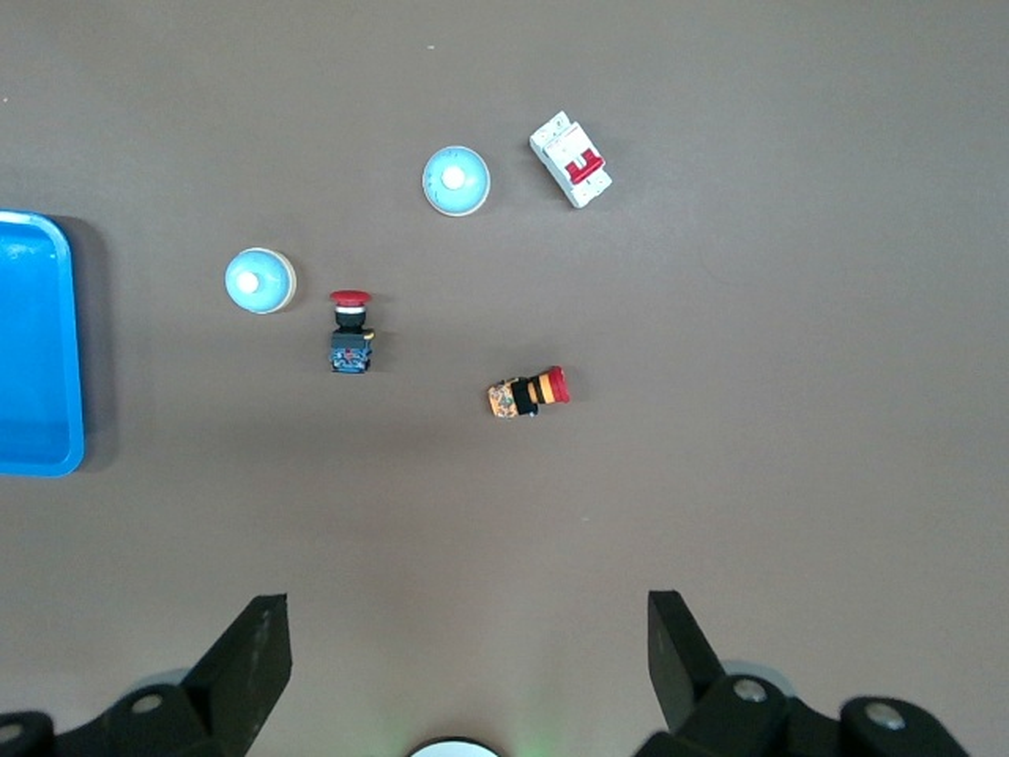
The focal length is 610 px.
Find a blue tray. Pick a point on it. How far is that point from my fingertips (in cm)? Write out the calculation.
Where the fingertips would meet: at (468, 603), depth ≈ 16.4 cm
Blue tray: at (40, 369), depth ≈ 62.4 cm
Forward = object depth - fingertip depth = 62.4 - 16.4 = 46.0 cm
Right of the fingertips ≈ -47.3 cm
Down from the fingertips ≈ -7.1 cm
Straight-line distance = √(forward² + right² + down²) = √(46.0² + (-47.3)² + (-7.1)²) = 66.4 cm
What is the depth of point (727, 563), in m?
0.673
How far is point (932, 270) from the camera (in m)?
0.606
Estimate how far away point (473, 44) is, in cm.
56.3
